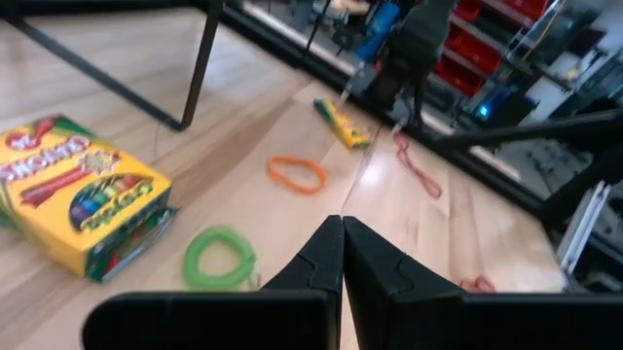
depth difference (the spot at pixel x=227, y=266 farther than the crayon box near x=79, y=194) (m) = 0.038
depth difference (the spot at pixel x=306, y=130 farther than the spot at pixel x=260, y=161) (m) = 0.087
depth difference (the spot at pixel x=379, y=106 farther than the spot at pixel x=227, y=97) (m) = 0.154
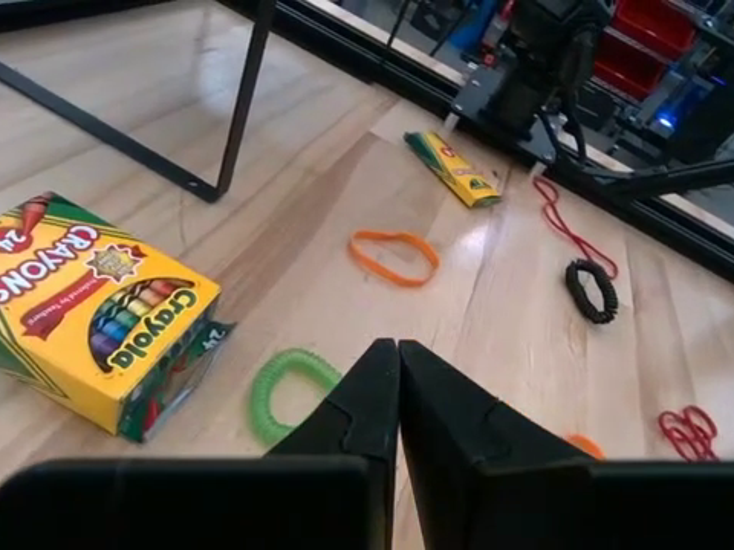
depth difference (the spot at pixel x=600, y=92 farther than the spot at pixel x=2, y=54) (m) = 3.195
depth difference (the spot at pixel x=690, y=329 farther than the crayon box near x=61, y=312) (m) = 0.245
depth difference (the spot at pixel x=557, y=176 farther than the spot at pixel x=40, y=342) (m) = 0.367
